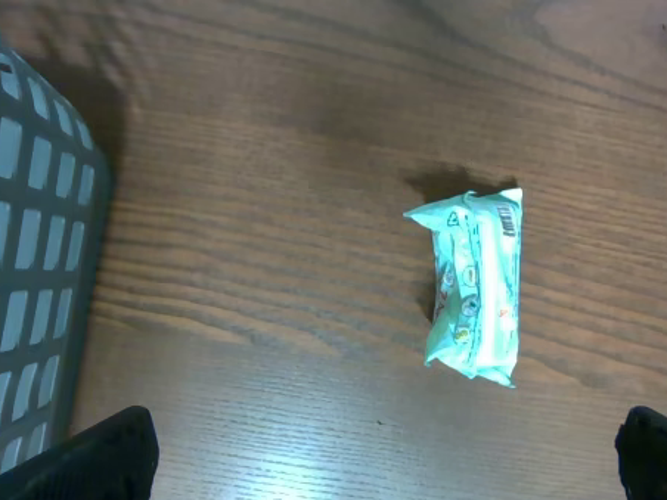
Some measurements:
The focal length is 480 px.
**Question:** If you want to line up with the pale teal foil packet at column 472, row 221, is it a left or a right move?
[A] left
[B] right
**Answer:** [B]

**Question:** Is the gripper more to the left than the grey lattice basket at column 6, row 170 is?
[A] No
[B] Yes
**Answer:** [A]

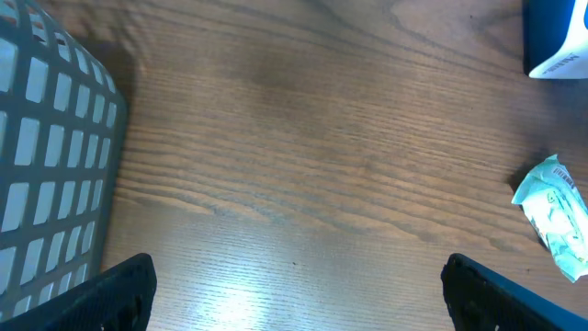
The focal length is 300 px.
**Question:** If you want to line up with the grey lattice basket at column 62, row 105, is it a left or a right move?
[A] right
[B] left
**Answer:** [B]

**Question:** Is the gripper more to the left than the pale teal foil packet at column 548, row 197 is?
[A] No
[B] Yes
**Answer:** [B]

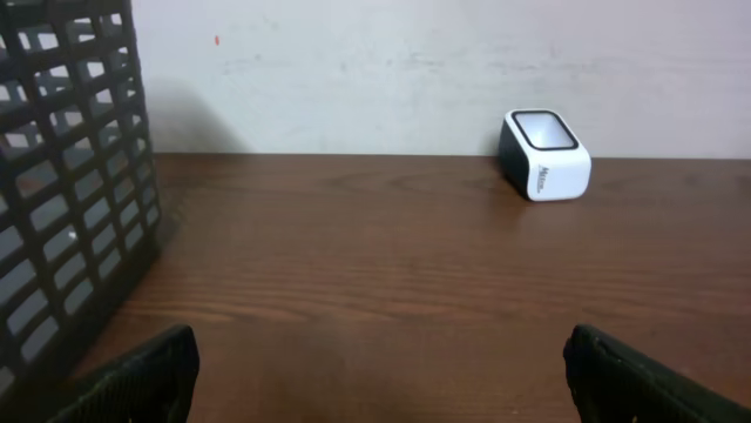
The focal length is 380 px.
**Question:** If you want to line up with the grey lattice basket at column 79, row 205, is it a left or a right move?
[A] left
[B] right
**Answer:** [A]

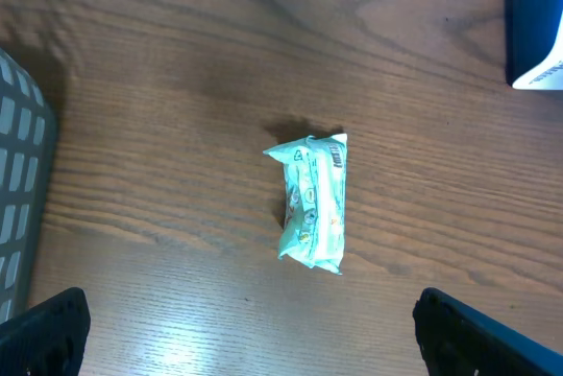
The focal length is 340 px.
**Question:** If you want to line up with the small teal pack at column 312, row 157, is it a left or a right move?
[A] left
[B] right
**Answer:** [B]

